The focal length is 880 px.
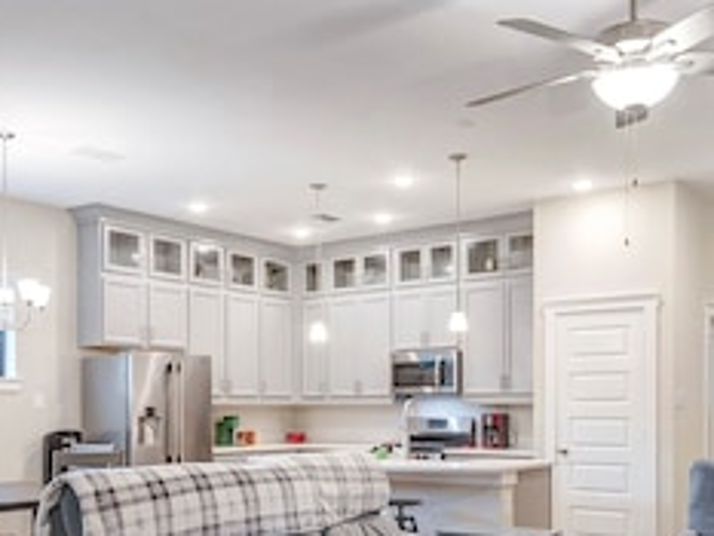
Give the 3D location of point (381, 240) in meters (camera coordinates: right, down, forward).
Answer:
(0.22, -0.23, 8.54)

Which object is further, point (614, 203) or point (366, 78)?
point (614, 203)

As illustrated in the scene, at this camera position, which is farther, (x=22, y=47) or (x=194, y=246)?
(x=194, y=246)

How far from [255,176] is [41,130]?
1616 mm

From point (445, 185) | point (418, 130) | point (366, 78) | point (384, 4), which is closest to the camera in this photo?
point (384, 4)

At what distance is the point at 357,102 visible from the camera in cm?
501

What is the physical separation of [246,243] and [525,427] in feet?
10.3

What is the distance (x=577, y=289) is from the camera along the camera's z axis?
23.3ft

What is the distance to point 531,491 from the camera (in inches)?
242

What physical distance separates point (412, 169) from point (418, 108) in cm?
128

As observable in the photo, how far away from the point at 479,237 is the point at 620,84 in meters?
4.82

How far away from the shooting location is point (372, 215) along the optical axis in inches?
309

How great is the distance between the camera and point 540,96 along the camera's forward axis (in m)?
4.94

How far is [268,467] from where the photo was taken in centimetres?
368

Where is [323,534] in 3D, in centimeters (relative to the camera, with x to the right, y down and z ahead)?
(-15, 118, 375)

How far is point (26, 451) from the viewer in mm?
6631

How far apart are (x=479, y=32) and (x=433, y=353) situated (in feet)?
13.9

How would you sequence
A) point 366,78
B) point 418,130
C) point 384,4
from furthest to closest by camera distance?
1. point 418,130
2. point 366,78
3. point 384,4

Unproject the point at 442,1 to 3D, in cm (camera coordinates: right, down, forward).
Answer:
(34, -107, 384)

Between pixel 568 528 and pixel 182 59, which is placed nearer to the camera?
pixel 182 59

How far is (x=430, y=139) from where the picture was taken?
568cm

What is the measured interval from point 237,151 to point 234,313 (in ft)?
8.81

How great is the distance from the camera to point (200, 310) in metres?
7.91
